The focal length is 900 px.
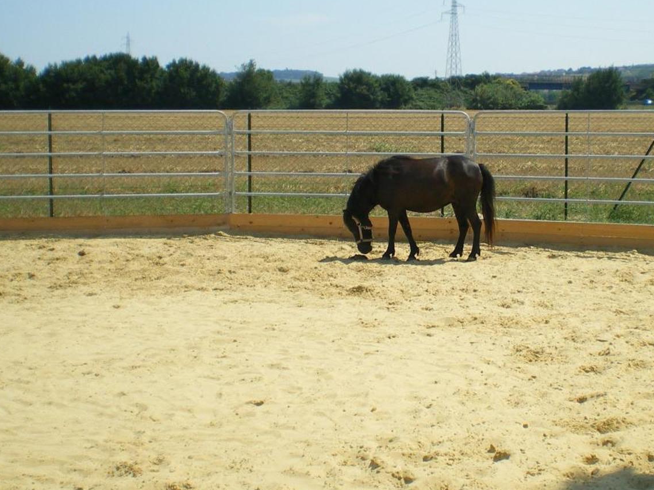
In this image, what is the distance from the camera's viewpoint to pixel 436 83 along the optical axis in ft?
136

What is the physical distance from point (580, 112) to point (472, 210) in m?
2.24

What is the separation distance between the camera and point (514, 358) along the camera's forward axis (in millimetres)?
6295

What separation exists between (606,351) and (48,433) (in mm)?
3734

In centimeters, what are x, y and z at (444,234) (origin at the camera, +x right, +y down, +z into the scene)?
(158, -14, 1203)

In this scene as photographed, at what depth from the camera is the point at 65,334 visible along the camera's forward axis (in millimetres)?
7327

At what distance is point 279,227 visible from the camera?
41.4 feet

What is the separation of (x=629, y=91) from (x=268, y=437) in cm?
3158

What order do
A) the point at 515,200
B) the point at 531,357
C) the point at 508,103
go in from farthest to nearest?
the point at 508,103, the point at 515,200, the point at 531,357

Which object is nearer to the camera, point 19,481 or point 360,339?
point 19,481

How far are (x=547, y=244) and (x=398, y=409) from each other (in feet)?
22.0

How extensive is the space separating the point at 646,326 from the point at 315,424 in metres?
3.28

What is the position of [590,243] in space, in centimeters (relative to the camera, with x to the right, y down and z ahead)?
(334, -1, 1115)

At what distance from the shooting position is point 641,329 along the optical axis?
6.94m

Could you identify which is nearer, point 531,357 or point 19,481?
point 19,481

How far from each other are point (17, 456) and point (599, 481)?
2.91 metres

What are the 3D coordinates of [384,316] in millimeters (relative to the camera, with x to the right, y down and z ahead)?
(495, 612, 7738)

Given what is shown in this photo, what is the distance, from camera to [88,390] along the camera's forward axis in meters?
5.84

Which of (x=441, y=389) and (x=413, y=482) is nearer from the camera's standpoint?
(x=413, y=482)

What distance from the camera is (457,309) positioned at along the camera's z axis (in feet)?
25.9

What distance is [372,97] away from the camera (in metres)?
34.6

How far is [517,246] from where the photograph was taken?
11491mm

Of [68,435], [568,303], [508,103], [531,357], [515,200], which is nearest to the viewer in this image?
[68,435]
